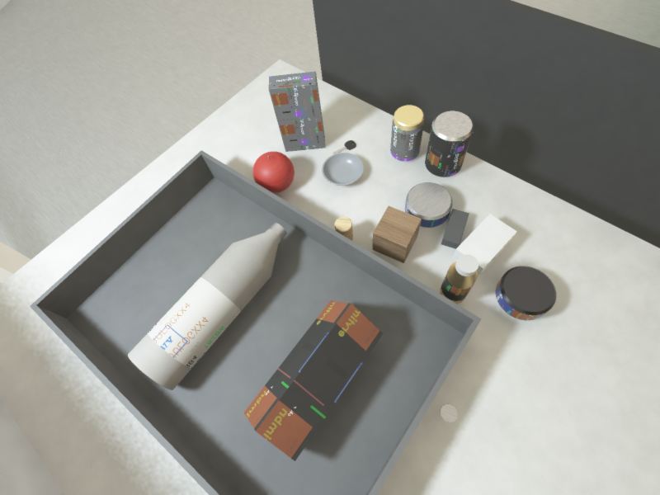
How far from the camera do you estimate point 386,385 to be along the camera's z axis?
23.41 inches

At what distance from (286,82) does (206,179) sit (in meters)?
0.26

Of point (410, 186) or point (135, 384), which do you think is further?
point (410, 186)

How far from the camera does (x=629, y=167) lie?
76.2 cm

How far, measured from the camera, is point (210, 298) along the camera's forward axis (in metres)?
0.60

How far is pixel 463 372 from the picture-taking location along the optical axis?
1.957ft

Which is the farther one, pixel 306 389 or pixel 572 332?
pixel 572 332

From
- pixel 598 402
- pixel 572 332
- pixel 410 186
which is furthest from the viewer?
pixel 410 186

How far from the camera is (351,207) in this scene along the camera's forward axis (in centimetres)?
76.0

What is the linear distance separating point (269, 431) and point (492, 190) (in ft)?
1.92

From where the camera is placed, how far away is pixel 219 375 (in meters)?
0.62

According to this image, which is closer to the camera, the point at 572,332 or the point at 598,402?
the point at 598,402

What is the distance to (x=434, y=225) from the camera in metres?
0.71

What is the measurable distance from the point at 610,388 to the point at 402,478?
33.6 centimetres

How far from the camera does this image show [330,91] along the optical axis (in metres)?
0.92

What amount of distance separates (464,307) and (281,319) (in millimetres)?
311

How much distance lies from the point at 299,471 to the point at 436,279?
372mm

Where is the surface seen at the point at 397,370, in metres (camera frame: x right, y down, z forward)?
(0.106, 0.193, 0.604)

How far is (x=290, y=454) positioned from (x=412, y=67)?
0.87 meters

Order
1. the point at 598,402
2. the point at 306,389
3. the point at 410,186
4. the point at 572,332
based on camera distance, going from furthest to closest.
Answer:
1. the point at 410,186
2. the point at 572,332
3. the point at 598,402
4. the point at 306,389

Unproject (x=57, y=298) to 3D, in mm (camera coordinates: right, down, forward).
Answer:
(-469, 87, 660)

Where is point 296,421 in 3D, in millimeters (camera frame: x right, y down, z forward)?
(-44, 231, 509)

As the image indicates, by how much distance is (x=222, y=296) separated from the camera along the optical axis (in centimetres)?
60.2
